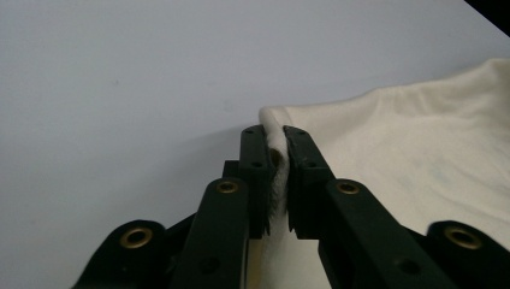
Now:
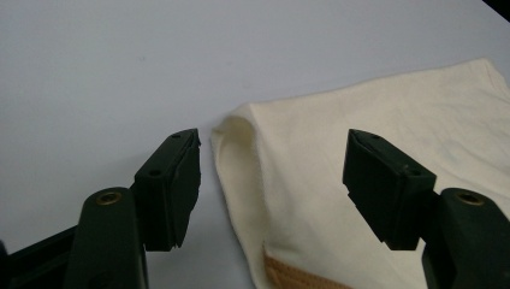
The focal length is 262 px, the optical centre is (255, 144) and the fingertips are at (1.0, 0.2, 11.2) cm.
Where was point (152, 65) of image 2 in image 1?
[127, 89]
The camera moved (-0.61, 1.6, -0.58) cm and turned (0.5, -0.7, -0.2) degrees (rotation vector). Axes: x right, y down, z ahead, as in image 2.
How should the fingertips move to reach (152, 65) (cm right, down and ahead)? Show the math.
Same point in image 1: (127, 89)
Lens distortion: small
Corrected for the turn = (127, 89) rotated by (-0.5, 0.7, 0.2) degrees = (131, 91)
Disparity in y = 91 - 65 = 26 px
Pixels from centre = 91 - 144 = -53 px
Depth = (focal length · move down - pixels from centre · move ahead) / disparity = (262 · 1.6 - (-53) · (-0.58)) / 26 = (419.2 - 30.74) / 26 = 388.46 / 26 = 14.9 cm
Right of the camera = (x - centre x) · depth / focal length = (152 - 255) · 14.9 / 262 = -5.9 cm
Down from the camera = (y - centre y) · depth / focal length = (65 - 144) · 14.9 / 262 = -4.5 cm
Offset = (right, down, depth) - fingertips = (-5.9, -4.5, 14.9) - (1.0, 0.2, 11.2) = (-6.9, -4.7, 3.7) cm
Between the fingers? no
